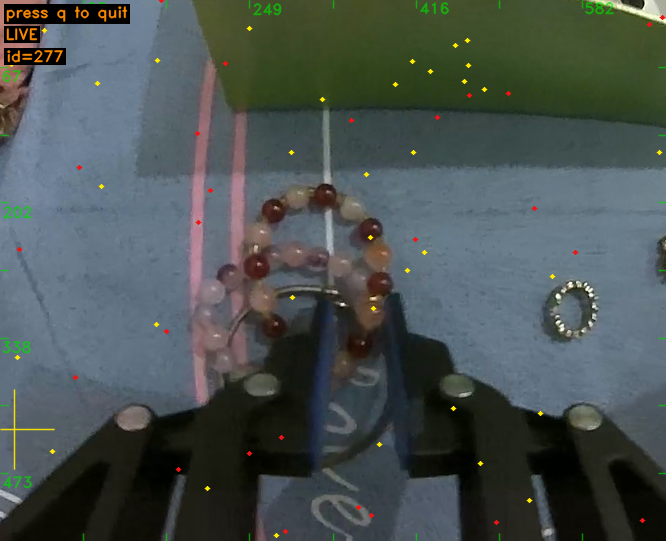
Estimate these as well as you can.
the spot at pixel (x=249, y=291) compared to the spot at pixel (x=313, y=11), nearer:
the spot at pixel (x=313, y=11)
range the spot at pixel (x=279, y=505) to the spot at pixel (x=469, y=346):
8.7 centimeters
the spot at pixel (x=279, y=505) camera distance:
13.0 centimeters
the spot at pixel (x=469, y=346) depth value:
14.0 centimeters
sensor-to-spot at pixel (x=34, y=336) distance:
12.9 centimeters
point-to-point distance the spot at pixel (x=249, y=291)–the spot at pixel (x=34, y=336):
8.8 centimeters
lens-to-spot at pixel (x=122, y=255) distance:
13.5 centimeters
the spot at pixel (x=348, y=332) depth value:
13.5 centimeters
